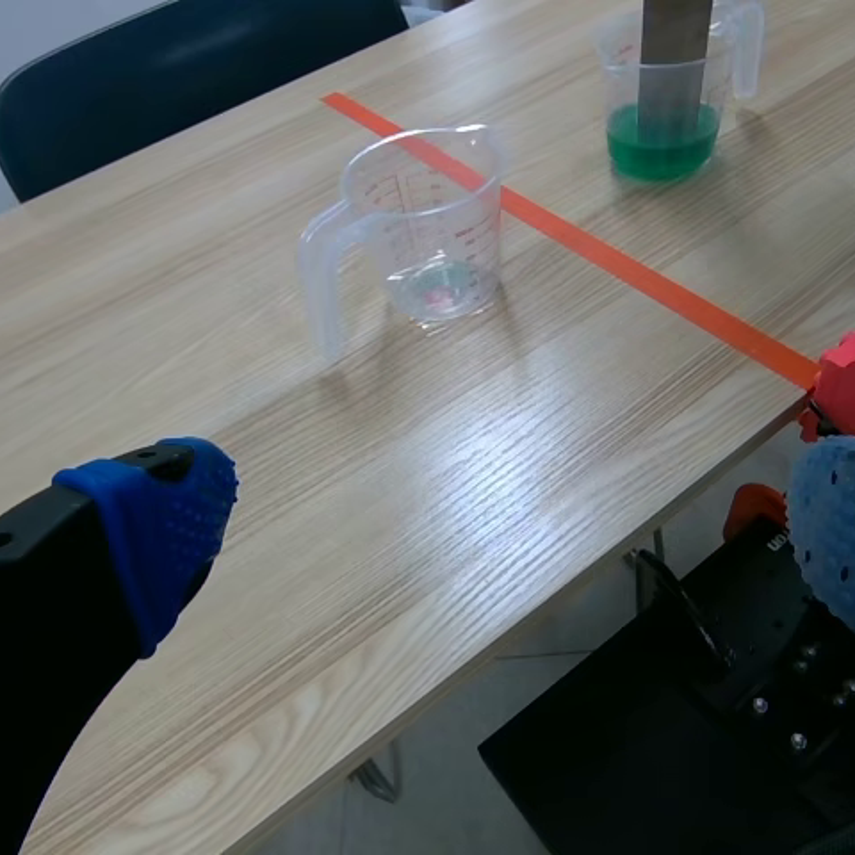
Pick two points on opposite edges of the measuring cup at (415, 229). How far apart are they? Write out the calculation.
True size ≈ 11.5 cm
Opposite edges: (299, 271), (498, 201)
Size in pixels = √((498 - 299)² + (271 - 201)²) = 211 px
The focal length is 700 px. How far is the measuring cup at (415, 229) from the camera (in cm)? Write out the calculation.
Distance = focal length × true size / size in pixels = 700 × 11.5 / 211 = 38.2 cm
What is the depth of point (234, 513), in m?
0.362
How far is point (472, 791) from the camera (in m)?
0.934
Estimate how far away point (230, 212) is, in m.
0.555
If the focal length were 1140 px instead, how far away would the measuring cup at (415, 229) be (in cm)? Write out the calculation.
Distance = focal length × true size / size in pixels = 1140 × 11.5 / 211 = 62.1 cm
